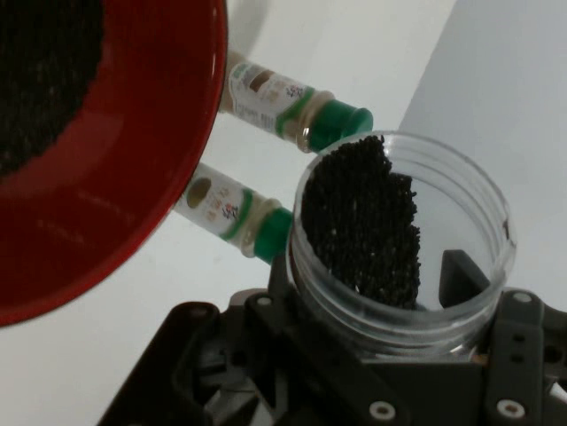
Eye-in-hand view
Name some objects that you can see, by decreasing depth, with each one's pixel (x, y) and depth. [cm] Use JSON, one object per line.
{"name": "spice bottle", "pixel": [299, 114], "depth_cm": 30.4}
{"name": "spice bottle", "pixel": [259, 225], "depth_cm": 30.1}
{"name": "red bowl", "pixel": [79, 209], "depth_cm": 23.2}
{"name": "black granules", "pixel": [50, 50], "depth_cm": 20.3}

